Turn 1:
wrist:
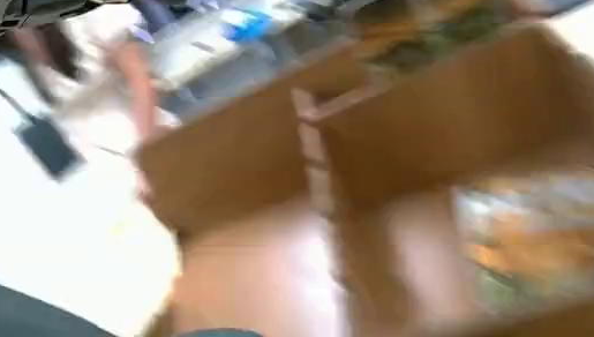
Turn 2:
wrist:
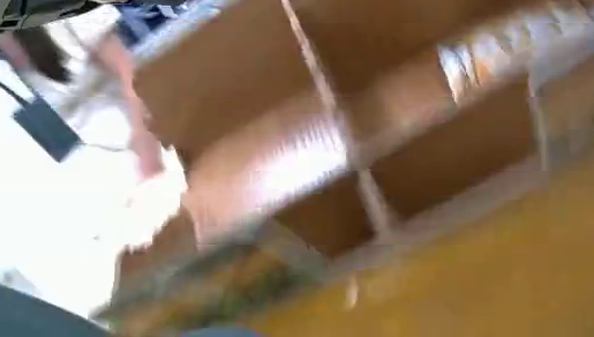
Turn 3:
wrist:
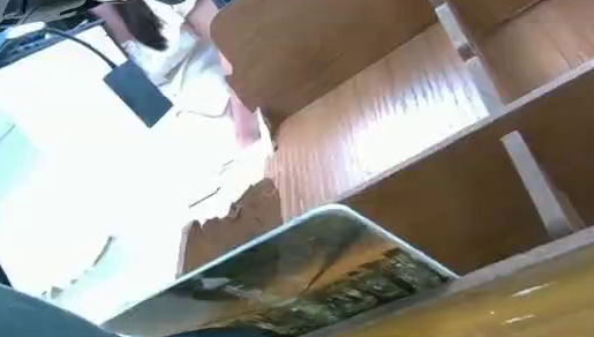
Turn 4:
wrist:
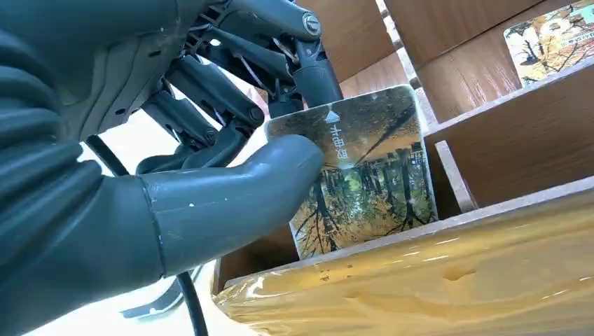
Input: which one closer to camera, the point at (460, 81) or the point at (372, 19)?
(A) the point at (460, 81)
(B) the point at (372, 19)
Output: (A)
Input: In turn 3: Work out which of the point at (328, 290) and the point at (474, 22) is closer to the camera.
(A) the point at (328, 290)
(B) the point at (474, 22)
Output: (A)
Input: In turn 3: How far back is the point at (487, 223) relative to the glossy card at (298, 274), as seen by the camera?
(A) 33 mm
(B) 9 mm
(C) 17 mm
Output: (A)
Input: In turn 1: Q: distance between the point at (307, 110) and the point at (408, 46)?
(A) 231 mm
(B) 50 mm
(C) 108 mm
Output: (B)
